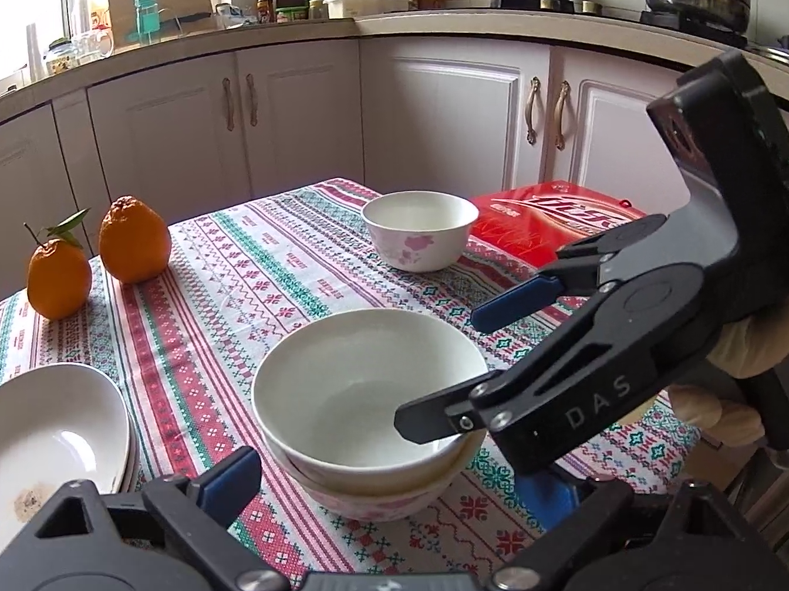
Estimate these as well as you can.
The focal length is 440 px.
Q1. How far do you reckon the white bowl at (424, 242) is from the orange fruit at (134, 234)?
A1. roughly 0.288 m

Q2. With the gripper opened to 0.04 m, will the white bowl at (424, 242) fit between the fingers? True or false?
A2. false

Q3. What's the distance to the white bowl at (424, 242) from the camera position?
A3. Depth: 0.370 m.

Q4. What's the camera's distance to the orange fruit at (134, 234)?
A4. About 0.378 m.

